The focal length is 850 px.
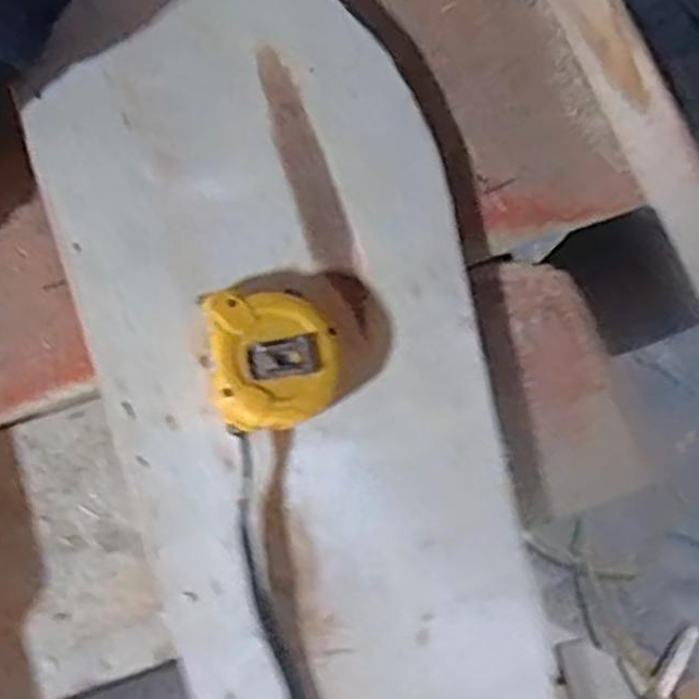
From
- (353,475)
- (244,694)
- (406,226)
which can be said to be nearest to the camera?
(244,694)

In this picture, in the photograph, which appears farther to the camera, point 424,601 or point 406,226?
point 406,226

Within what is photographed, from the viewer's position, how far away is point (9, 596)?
1.444 feet

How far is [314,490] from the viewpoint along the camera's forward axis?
0.43 m

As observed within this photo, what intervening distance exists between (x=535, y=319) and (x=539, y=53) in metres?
0.16

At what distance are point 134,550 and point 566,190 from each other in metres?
0.33

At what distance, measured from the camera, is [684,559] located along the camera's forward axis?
55.9cm

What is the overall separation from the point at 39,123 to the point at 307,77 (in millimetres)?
152

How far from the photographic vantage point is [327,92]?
48.6 cm

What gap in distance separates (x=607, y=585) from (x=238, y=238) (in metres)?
1.07

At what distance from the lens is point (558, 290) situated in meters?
0.51

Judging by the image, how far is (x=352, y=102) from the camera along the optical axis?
1.613ft

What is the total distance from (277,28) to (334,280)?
0.492 ft

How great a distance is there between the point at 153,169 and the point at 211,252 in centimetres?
5.5

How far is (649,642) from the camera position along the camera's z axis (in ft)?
4.30

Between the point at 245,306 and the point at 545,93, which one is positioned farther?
the point at 545,93

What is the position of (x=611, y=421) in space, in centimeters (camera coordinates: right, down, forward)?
(14.2, 4.0, 50.0)

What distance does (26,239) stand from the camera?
46.8cm

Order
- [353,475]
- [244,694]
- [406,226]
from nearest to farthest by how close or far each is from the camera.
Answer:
[244,694]
[353,475]
[406,226]

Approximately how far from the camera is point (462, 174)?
51.6 centimetres

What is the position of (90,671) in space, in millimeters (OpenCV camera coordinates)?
(-137, 170, 433)

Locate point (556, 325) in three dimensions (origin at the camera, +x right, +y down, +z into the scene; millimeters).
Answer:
(115, -14, 510)

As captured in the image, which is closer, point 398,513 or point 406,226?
point 398,513
